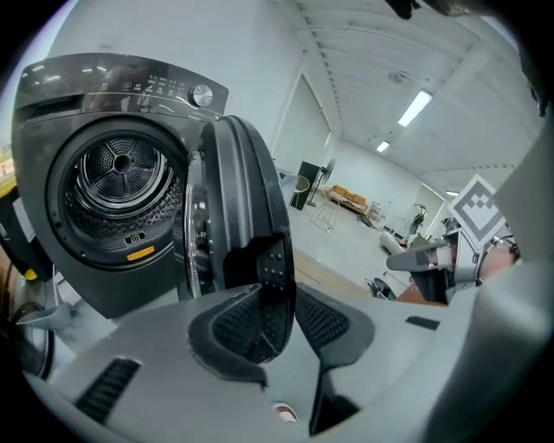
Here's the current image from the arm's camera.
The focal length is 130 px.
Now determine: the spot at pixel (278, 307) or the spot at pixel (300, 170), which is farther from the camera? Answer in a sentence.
Comparing the spot at pixel (300, 170) and the spot at pixel (278, 307), the more distant object is the spot at pixel (300, 170).
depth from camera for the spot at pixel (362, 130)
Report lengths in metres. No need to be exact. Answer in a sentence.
The spot at pixel (362, 130) lies at roughly 3.2 metres from the camera.
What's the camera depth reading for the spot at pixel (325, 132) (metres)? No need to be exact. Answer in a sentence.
The spot at pixel (325, 132) has a depth from the camera of 3.5 metres.
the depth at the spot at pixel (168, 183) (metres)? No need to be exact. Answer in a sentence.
The distance from the camera to the spot at pixel (168, 183) comes out to 0.6 metres.
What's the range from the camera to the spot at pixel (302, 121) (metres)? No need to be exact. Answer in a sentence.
Along the camera's viewing axis, the spot at pixel (302, 121) is 2.2 metres out.
